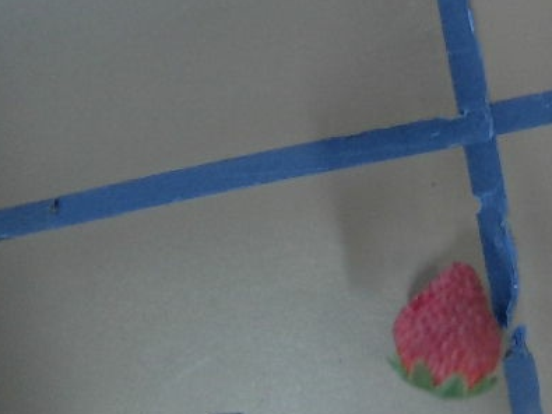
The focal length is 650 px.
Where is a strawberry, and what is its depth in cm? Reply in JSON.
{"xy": [447, 334], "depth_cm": 19.3}
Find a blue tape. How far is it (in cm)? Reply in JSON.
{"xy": [521, 376], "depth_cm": 20.2}
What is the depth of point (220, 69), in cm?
20.1
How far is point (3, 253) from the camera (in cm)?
21.4
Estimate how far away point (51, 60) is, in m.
0.21
